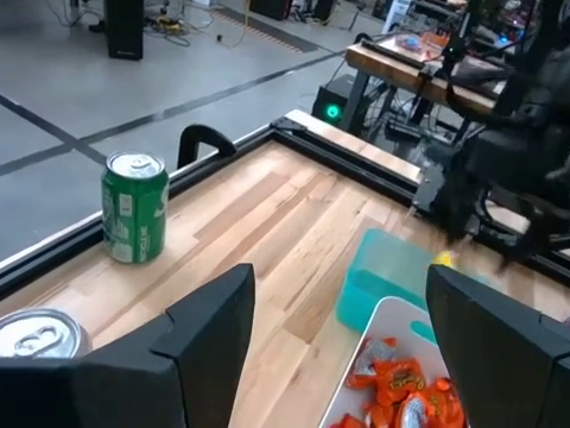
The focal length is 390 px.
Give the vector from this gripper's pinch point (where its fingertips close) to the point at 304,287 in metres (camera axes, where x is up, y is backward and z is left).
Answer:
(-0.073, -0.382, -0.008)

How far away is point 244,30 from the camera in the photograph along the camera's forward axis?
4.762 metres

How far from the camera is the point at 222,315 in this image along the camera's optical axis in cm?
7.6

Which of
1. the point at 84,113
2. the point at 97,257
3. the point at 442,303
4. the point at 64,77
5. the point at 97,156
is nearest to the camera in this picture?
the point at 442,303

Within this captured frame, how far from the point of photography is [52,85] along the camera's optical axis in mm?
2572

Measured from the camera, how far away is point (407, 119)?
2.836 meters

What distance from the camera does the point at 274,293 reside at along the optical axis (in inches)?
18.57

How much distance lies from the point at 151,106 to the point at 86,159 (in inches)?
31.35

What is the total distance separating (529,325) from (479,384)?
0.019 m

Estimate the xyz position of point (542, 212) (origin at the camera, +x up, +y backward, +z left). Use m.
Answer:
(0.002, -0.314, -0.221)

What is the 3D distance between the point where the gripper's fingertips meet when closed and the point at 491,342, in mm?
43

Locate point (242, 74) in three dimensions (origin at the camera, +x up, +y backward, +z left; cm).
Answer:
(128.3, -357.7, 38.1)

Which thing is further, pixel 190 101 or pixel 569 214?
pixel 190 101

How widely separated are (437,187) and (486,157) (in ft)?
1.345

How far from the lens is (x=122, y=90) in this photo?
9.062 ft

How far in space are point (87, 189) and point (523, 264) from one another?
181.5 centimetres

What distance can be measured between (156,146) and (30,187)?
703mm

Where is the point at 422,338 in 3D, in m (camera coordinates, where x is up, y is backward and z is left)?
(-0.132, -0.399, -0.146)

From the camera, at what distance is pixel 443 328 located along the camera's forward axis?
9.3 cm

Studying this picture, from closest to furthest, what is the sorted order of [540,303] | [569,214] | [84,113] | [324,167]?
[569,214] → [540,303] → [324,167] → [84,113]

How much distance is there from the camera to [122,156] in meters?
0.406

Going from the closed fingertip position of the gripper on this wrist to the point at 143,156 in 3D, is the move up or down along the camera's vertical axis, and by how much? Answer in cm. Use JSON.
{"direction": "up", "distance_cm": 8.0}

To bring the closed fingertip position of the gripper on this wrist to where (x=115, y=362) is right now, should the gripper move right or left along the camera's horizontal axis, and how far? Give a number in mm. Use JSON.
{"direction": "left", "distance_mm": 42}

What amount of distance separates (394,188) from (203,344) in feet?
2.264

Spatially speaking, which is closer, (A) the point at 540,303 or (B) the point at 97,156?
(A) the point at 540,303

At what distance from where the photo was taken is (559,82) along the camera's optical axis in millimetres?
267

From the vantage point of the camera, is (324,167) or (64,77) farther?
(64,77)
